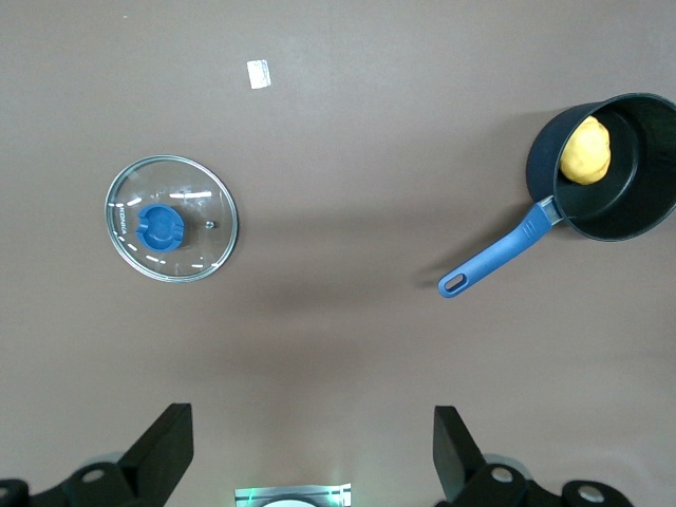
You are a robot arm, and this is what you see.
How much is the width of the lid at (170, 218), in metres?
0.171 m.

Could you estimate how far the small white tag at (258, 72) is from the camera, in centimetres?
49.1 cm.

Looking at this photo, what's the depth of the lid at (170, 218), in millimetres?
496 mm.

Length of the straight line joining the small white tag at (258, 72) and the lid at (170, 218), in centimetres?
20.6 cm.

